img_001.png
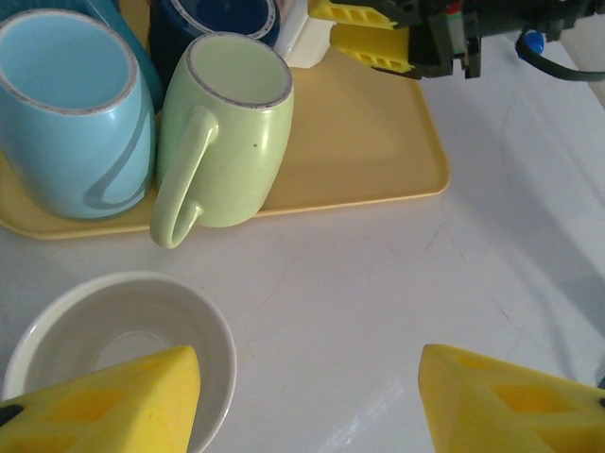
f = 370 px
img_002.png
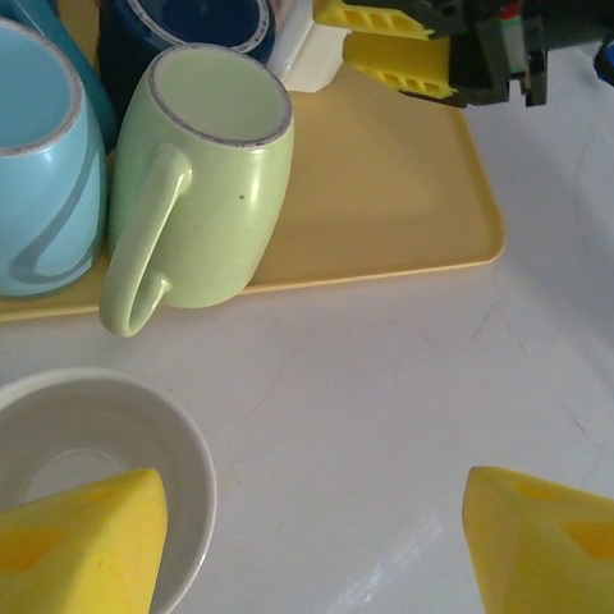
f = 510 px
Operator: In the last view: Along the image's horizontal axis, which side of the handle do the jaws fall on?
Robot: Right.
